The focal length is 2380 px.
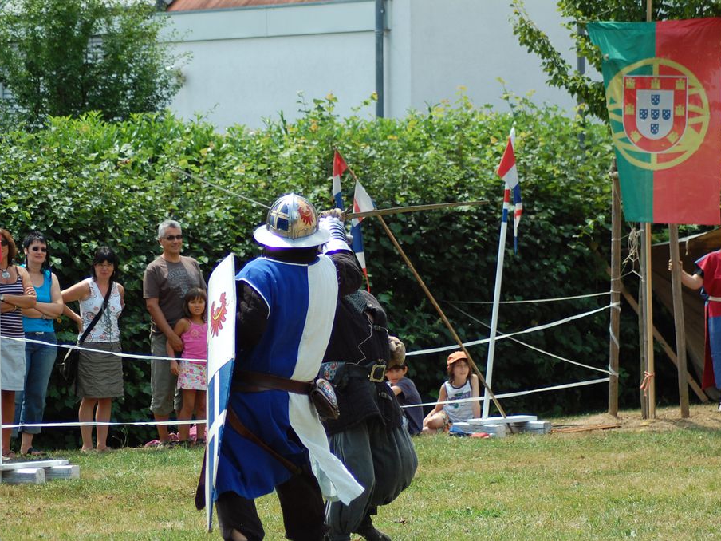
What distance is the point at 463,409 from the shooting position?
2112 cm

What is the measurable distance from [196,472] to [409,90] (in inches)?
905

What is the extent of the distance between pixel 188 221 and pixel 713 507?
9.62m

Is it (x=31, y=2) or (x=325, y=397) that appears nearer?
(x=325, y=397)

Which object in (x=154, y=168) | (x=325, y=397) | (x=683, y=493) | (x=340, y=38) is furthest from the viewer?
(x=340, y=38)

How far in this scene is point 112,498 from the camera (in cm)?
1430

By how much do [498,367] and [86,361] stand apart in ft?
23.9

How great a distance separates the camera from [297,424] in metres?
9.84

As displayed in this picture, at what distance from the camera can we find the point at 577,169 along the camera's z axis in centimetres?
2586

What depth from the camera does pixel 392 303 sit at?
24.2 meters

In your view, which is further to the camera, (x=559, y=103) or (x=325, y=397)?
(x=559, y=103)

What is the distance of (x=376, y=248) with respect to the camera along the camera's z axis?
78.0 feet

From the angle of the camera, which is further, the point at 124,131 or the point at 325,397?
the point at 124,131

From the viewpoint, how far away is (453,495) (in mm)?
14223

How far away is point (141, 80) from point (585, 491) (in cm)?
2183

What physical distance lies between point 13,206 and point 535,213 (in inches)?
290

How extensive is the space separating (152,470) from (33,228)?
4225mm

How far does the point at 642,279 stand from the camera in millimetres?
20938

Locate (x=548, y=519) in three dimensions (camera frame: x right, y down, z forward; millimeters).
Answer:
(1007, 1337, 12772)

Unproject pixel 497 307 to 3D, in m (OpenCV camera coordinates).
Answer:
(1.16, 0.32, 20.23)

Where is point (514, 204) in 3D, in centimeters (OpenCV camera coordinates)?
(133, -57, 2068)

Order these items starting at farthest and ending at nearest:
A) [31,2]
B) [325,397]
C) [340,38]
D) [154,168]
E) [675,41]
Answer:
1. [340,38]
2. [31,2]
3. [154,168]
4. [675,41]
5. [325,397]

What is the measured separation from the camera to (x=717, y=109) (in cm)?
1975
